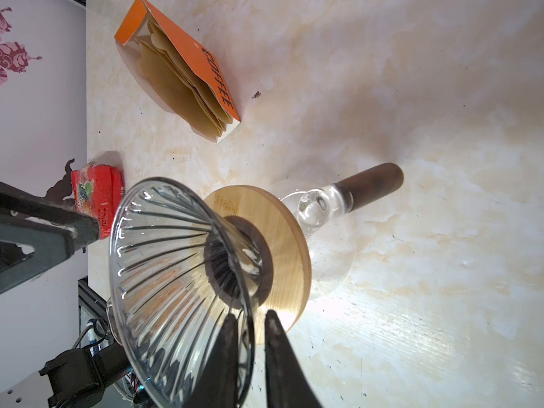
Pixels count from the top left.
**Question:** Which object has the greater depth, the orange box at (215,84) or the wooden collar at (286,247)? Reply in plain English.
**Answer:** Depth comparison of the orange box at (215,84) and the wooden collar at (286,247): the farther is the orange box.

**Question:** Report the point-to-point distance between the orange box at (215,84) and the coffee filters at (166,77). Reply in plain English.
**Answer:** The orange box at (215,84) and the coffee filters at (166,77) sit about 5.7 centimeters from each other.

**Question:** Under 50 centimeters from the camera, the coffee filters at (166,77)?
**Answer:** Yes.

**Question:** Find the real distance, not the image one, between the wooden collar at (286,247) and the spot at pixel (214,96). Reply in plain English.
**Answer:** The actual distance between the wooden collar at (286,247) and the spot at pixel (214,96) is close to 21.9 centimeters.

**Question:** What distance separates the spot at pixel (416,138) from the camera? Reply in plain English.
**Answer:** The scene depth at the spot at pixel (416,138) is 20.5 centimeters.

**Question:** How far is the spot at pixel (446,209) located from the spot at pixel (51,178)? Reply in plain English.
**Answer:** The distance separating the spot at pixel (446,209) and the spot at pixel (51,178) is roughly 79.8 centimeters.

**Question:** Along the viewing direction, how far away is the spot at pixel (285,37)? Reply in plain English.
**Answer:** The distance from the camera to the spot at pixel (285,37) comes out to 25.5 centimeters.

